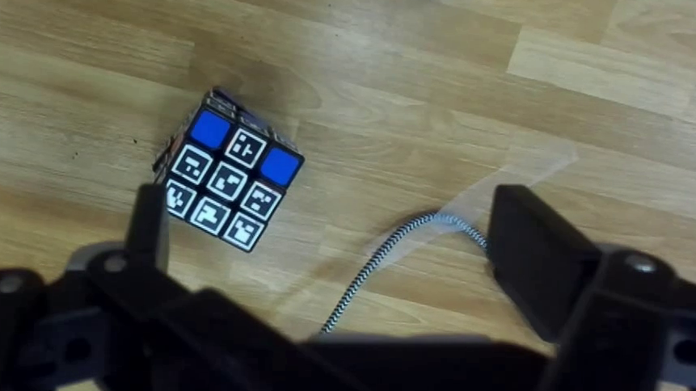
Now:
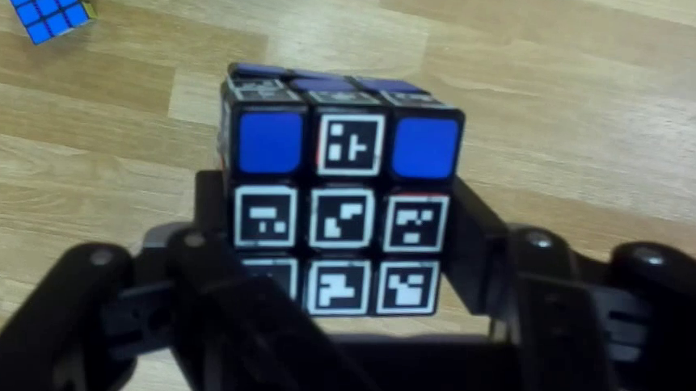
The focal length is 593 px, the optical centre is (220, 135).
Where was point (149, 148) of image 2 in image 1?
[482, 102]
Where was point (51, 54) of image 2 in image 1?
[405, 5]
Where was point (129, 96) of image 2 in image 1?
[472, 50]
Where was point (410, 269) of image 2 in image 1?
moved
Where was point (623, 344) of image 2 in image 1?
on the gripper
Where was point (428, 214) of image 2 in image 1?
moved
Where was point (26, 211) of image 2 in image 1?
[354, 159]
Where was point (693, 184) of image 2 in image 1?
out of view
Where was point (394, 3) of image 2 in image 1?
out of view
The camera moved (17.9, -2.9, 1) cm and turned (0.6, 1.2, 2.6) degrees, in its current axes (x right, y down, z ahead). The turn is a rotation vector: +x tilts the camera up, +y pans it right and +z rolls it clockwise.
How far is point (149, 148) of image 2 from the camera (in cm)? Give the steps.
In image 1: (482, 102)
Lens distortion: small
Without the rotation = (482, 102) rotated by (-0.6, -1.2, -2.6) degrees = (466, 97)
Shift in x = 466 − 149 = 317 px
Pixels from centre = 466 − 220 = 246 px
Depth = (focal length × move right − pixels from centre × move ahead) / shift = (593 × 17.9 − 246 × 1) / 317 = (10614.7 − 246) / 317 = 10368.7 / 317 = 32.7 cm
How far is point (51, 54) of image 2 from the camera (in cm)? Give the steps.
In image 1: (405, 5)
Lens distortion: small
Without the rotation = (405, 5) rotated by (-0.6, -1.2, -2.6) degrees = (385, 4)
Shift in x = 385 − 51 = 334 px
Pixels from centre = 385 − 220 = 165 px
Depth = (focal length × move right − pixels from centre × move ahead) / shift = (593 × 17.9 − 165 × 1) / 334 = (10614.7 − 165) / 334 = 10449.7 / 334 = 31.3 cm
